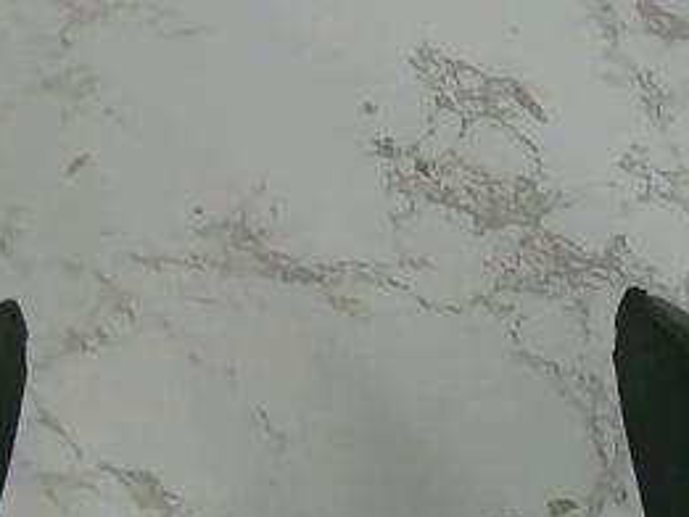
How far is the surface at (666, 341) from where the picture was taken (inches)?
Depth: 5.1 in.
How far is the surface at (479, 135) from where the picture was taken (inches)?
Depth: 15.6 in.
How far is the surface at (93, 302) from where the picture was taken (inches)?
Depth: 15.8 in.
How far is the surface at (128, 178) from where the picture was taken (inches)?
Depth: 16.7 in.
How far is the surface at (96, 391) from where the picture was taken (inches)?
Depth: 15.2 in.
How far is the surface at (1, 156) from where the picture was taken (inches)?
Depth: 17.4 in.
